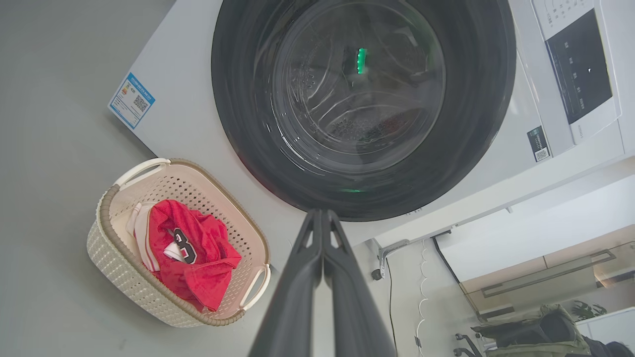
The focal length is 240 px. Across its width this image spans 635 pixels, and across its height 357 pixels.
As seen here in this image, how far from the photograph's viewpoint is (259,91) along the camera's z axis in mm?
424

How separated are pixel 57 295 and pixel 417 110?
61.0 cm

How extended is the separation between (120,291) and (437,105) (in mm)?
605

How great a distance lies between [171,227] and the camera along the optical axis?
1.419ft

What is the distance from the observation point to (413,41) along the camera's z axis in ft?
1.246

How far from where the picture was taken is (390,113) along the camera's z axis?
1.425 feet

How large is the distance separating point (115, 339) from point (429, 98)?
2.083 feet

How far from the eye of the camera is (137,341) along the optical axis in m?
0.392

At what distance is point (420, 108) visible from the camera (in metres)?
0.417

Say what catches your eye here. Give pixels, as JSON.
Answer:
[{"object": "glass partition", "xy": [535, 277]}]

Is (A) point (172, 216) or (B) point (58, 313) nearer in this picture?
(B) point (58, 313)

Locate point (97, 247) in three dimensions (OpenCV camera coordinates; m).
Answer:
(-0.313, 0.081, 0.335)

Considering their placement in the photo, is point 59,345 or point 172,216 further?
point 172,216

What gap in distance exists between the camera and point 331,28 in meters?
0.392

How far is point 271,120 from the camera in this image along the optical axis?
0.446 m

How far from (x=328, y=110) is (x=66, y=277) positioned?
1.580 ft

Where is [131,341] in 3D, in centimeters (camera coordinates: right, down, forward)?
(-30.5, 24.8, 38.4)
